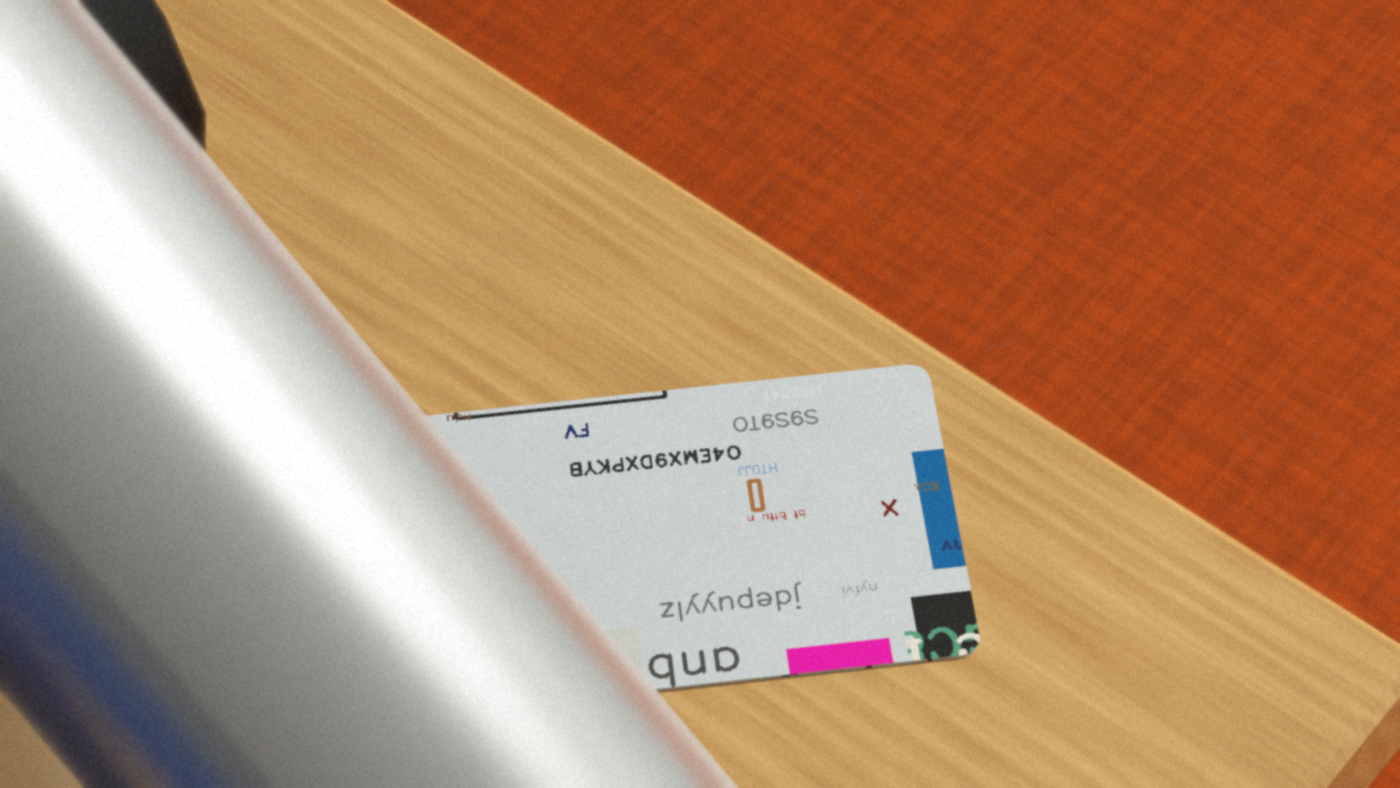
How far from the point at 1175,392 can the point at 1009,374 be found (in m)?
0.080

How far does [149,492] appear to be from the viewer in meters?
0.259

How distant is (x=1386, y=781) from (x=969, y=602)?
3.261 feet

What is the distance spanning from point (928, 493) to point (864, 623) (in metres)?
0.026

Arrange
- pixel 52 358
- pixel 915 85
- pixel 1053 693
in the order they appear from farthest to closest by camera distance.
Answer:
pixel 915 85
pixel 1053 693
pixel 52 358

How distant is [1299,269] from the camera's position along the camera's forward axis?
1.601 metres

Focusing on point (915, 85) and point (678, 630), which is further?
point (915, 85)

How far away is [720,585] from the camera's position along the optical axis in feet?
1.611

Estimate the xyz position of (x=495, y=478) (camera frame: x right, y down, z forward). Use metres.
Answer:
(-0.032, 0.013, 0.503)

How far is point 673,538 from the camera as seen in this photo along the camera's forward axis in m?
0.496

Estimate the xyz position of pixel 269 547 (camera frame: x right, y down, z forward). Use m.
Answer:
(-0.035, 0.012, 0.260)

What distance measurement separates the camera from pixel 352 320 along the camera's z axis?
0.523 metres

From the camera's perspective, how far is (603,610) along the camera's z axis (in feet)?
1.604

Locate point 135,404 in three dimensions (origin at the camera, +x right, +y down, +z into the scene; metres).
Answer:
(-0.045, 0.001, 0.259)

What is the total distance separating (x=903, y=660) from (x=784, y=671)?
1.8 cm

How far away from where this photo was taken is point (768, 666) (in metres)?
0.483

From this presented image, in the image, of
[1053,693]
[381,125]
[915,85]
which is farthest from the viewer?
[915,85]

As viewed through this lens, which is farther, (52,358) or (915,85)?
(915,85)

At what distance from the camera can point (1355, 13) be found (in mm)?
1698

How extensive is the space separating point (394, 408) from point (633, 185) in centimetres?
26.5

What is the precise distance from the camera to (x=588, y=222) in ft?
1.749

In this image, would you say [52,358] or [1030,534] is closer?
[52,358]

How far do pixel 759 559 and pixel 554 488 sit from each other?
35 mm
